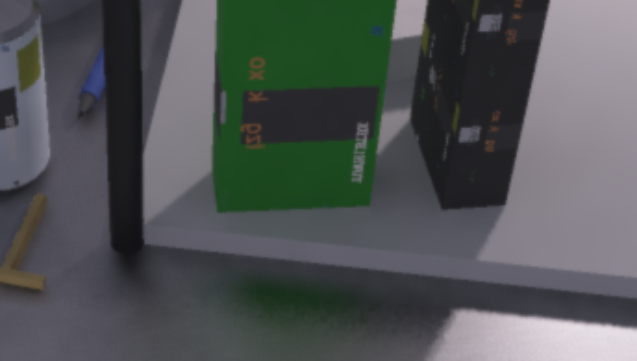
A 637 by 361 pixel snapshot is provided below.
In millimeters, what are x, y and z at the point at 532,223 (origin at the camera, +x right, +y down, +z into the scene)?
(127, 25, 899)

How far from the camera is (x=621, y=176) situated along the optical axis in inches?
36.85

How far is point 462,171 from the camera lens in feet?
2.892

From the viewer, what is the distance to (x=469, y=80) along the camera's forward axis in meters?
0.835

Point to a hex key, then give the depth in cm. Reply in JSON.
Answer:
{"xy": [19, 248], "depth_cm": 86.3}

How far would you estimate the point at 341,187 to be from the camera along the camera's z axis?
885 mm

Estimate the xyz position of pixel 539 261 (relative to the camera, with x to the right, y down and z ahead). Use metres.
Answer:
(0.128, 0.047, 0.875)

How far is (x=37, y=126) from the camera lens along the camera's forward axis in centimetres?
89.4

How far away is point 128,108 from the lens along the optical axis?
80.3 cm

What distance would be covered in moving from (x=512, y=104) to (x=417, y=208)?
0.092m

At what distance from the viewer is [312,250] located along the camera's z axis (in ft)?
2.881

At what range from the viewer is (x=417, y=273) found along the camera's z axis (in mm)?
883
